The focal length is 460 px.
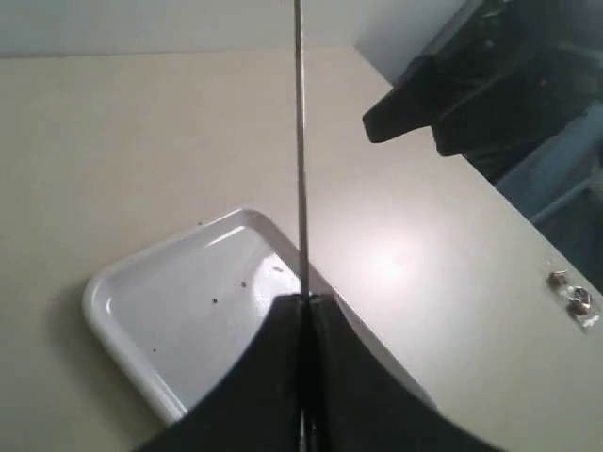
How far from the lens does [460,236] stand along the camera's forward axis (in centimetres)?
66.2

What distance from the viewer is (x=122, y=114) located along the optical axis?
1.359ft

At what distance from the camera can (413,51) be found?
1238 mm

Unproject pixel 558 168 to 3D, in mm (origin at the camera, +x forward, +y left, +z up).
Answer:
(2042, -1125, 161)

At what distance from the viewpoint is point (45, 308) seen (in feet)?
0.888

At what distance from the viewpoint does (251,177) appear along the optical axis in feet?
1.527

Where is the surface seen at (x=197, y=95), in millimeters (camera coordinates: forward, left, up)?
(502, 111, 118)

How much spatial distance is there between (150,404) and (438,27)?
1.213m

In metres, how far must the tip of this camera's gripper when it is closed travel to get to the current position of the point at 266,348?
0.033

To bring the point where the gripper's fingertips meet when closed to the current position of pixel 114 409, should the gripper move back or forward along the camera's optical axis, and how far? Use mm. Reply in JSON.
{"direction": "forward", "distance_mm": 138}

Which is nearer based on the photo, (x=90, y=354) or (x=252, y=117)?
(x=90, y=354)

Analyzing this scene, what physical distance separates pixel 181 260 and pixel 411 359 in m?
0.233

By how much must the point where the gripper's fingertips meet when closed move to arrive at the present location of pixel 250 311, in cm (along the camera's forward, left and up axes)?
(23.4, 4.0, -4.9)

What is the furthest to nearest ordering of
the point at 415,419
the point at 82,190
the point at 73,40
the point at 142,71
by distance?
1. the point at 142,71
2. the point at 73,40
3. the point at 82,190
4. the point at 415,419

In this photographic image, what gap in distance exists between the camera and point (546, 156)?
2110mm

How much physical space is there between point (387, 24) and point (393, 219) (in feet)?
1.795

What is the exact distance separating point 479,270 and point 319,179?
0.865 feet

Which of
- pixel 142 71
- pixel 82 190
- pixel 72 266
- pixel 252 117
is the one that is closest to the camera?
pixel 72 266

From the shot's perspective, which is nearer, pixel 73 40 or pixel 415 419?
pixel 415 419

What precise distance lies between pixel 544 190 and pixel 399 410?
2253 millimetres

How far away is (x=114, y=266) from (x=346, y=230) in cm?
26.5

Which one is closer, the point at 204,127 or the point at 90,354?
the point at 90,354

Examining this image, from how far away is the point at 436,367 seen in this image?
1.459ft

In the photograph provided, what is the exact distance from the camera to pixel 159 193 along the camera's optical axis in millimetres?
379

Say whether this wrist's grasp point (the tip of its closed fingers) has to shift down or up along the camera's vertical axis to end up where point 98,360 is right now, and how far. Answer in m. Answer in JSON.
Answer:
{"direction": "down", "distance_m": 0.057}

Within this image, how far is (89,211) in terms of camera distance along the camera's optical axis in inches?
13.00

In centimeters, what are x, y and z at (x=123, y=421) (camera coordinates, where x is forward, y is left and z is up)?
(25.6, 9.6, -11.8)
